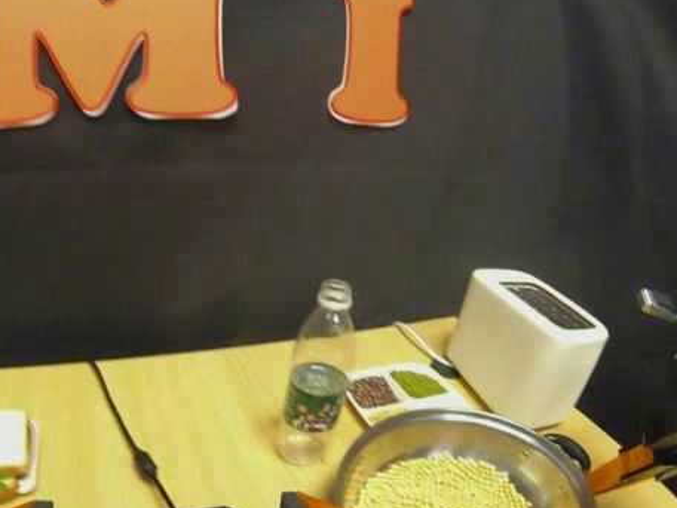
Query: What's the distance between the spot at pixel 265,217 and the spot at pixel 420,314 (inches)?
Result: around 15.5 in
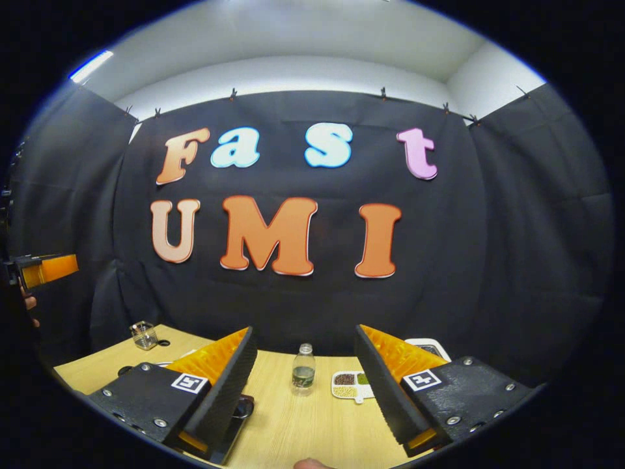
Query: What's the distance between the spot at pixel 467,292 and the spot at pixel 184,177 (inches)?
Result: around 52.5 in
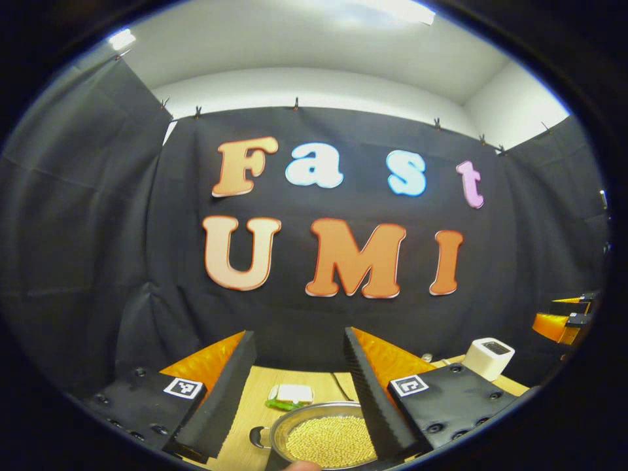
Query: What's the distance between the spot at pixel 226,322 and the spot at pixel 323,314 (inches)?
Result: around 12.2 in
